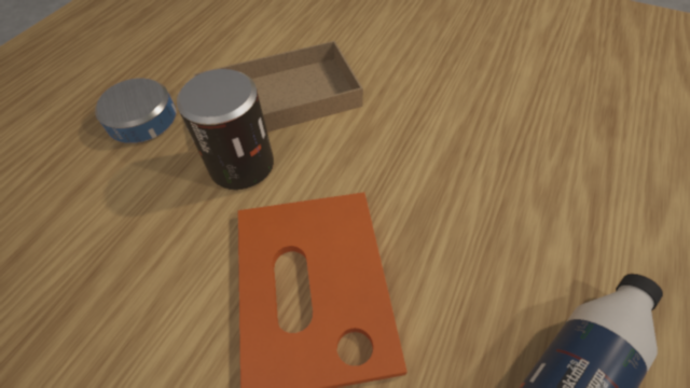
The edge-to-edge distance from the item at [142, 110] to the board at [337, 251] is 16.1 cm.
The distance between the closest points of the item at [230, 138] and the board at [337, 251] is 3.1 cm.
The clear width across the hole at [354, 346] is 3.1 cm.
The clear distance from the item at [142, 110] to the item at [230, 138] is 7.7 cm.
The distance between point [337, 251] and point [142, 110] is 28.7 cm.
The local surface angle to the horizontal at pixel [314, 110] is 90 degrees.
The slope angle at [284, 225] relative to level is 0 degrees.
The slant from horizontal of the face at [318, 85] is 0 degrees.
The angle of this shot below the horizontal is 55 degrees.
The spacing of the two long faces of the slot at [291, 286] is 3.2 cm.
